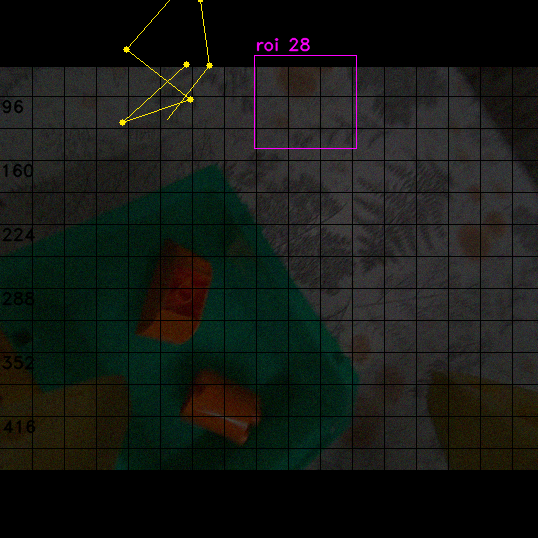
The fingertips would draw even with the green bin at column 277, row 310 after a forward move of 9.0 centimetres.
